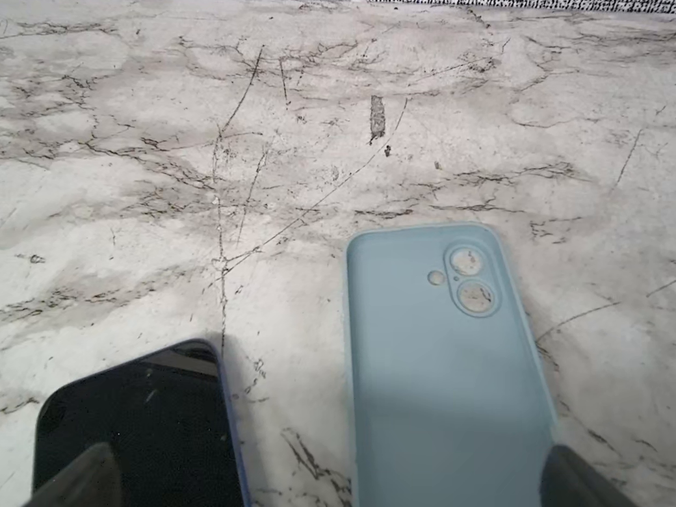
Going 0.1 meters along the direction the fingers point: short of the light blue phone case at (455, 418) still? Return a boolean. false
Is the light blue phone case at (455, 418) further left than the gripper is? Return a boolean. false
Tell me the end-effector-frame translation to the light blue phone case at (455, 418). right by 0.049 meters, down by 0.050 meters, forward by 0.055 meters
